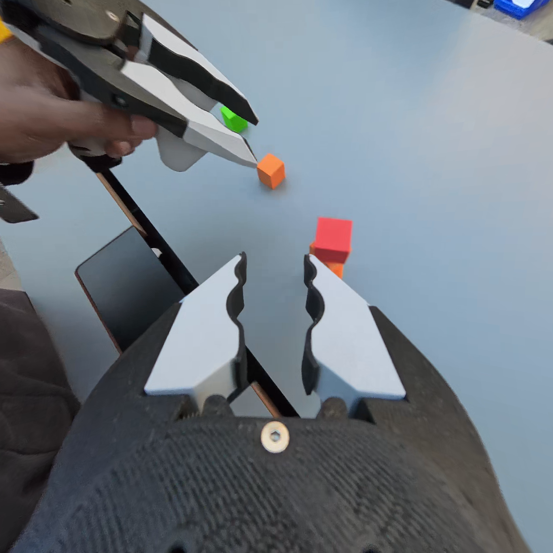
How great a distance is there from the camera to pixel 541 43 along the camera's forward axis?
326 mm

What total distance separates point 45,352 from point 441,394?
0.359 m

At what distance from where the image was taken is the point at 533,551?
0.593 feet

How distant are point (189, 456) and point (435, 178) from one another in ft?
1.166

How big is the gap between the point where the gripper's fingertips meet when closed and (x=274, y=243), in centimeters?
13.3

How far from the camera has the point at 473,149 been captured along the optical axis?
29.0cm

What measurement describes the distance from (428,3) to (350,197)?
383 millimetres

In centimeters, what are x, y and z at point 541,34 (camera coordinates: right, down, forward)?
(157.0, -143.2, 137.2)

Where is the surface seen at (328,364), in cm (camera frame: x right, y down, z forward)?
(1.6, 2.6, 6.9)

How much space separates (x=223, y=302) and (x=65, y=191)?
0.406 m

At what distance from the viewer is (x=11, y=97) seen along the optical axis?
14.2cm

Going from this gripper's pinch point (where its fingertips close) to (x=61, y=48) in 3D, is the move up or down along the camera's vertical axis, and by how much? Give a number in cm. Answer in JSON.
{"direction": "up", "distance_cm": 10.0}

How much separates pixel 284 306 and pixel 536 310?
25.1 cm

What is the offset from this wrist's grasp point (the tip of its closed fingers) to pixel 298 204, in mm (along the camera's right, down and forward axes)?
(28, -77, 142)

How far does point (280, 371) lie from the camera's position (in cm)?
24.0

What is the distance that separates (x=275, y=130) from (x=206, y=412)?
1.209ft

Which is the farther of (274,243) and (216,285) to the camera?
(274,243)

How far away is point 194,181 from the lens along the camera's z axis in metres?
0.323

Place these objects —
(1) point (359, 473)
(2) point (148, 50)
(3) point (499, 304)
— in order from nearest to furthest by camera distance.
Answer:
(1) point (359, 473)
(2) point (148, 50)
(3) point (499, 304)

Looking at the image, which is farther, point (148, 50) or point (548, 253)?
point (548, 253)

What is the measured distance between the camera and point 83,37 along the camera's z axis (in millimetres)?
123

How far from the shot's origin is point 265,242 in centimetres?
28.5

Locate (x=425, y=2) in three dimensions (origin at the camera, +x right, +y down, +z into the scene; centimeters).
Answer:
(24.1, -44.3, 37.5)

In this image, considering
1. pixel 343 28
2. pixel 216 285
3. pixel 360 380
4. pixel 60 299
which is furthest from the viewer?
pixel 343 28

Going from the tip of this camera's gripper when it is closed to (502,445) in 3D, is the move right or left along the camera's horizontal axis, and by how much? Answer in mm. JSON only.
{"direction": "right", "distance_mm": 197}

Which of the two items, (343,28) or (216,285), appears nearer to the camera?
(216,285)

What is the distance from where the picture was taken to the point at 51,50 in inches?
4.63
